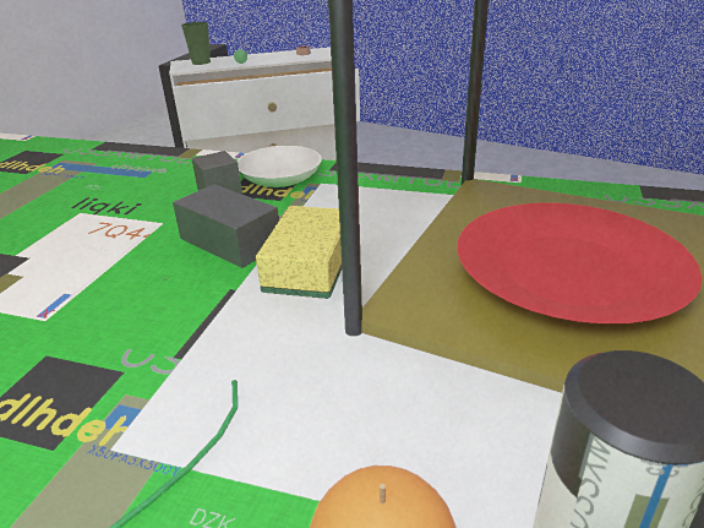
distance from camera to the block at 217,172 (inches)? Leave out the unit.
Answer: 25.2
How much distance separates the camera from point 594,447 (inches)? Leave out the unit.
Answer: 7.6
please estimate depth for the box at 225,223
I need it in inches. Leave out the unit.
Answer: 20.2
